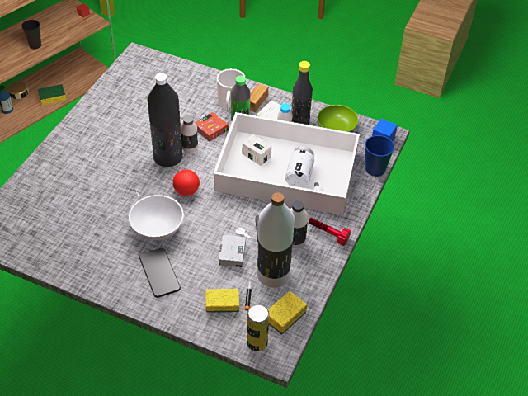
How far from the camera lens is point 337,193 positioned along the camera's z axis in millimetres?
2435

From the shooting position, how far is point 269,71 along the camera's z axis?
12.498ft

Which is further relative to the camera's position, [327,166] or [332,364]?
[332,364]

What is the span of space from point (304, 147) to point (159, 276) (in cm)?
58.6

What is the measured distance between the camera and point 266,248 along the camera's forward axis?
2099 mm

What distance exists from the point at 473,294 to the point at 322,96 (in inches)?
45.74

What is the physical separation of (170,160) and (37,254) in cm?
47.5

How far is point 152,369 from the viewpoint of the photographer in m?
2.787

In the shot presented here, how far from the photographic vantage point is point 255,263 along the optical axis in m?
2.263

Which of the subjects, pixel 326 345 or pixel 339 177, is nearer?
pixel 339 177

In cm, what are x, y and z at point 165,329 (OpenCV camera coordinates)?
(-24.9, 33.3, 211.9)

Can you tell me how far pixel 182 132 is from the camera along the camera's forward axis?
248.0cm

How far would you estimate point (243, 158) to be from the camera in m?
2.518

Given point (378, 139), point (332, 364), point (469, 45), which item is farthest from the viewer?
point (469, 45)

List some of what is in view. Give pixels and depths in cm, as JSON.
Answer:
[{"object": "block", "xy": [258, 96], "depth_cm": 264.8}]

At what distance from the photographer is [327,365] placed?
9.225 ft

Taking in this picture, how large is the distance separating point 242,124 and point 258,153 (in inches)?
5.78

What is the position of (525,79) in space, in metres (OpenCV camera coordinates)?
(1.193, -0.539, 3.816)
